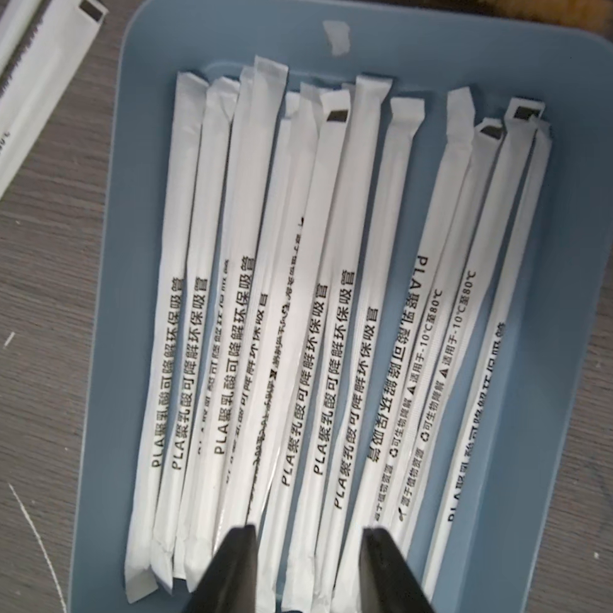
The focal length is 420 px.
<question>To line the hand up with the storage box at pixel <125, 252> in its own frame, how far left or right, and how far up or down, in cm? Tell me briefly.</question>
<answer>The gripper should go 8.3 cm left and 2.7 cm up.</answer>
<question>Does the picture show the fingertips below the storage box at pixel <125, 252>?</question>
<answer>Yes.</answer>
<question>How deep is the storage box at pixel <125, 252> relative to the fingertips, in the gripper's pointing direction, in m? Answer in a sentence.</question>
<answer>Along the tool axis, the storage box at pixel <125, 252> sits beyond the tool tip by 0.105 m.</answer>
